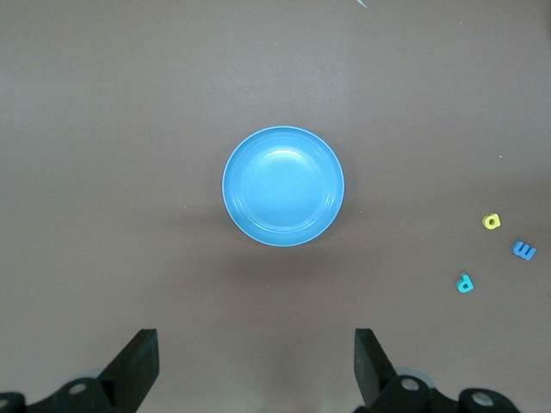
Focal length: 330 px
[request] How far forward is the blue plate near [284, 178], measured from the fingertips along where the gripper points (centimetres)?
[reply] around 40.1 cm
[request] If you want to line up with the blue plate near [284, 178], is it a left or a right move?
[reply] right
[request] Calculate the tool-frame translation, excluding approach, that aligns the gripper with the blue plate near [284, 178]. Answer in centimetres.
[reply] 2.0 cm to the right, 8.0 cm up
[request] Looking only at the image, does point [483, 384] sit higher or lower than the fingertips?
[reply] lower
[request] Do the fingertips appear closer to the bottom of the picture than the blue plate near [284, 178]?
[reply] yes
